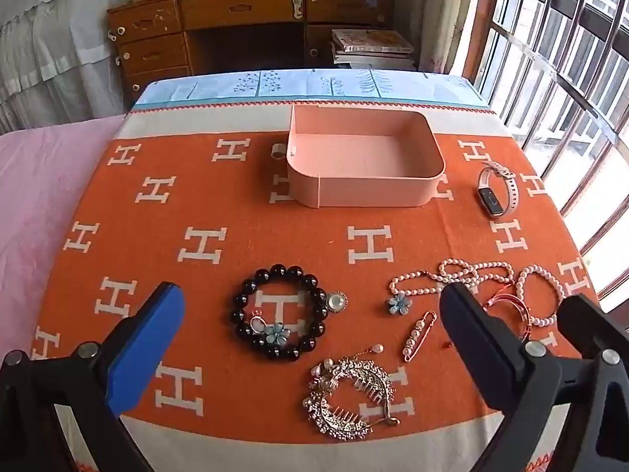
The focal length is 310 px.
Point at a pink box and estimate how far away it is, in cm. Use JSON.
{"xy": [348, 156], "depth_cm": 39.6}
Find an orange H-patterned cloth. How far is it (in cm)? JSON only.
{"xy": [188, 202], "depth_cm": 34.6}
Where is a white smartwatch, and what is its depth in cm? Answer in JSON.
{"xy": [488, 197], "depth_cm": 34.5}
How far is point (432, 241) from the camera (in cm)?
31.3
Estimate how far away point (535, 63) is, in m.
0.633
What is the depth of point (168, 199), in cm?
34.9
